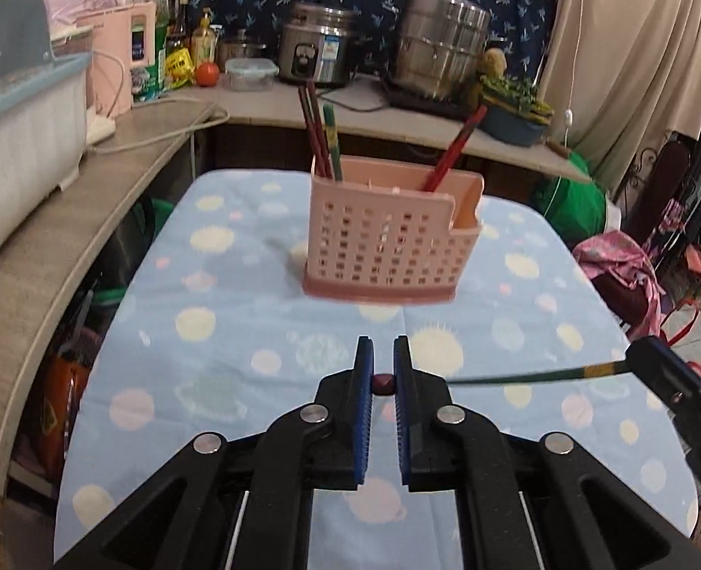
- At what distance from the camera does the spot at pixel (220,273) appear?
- about 40.2 centimetres
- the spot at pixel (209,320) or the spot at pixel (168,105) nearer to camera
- the spot at pixel (209,320)
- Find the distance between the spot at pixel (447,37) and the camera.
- about 74.8 centimetres
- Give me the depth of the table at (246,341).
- about 34.2 centimetres
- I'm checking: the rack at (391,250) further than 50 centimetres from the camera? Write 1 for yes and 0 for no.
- 0
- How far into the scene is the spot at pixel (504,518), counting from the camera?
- about 4.6 centimetres
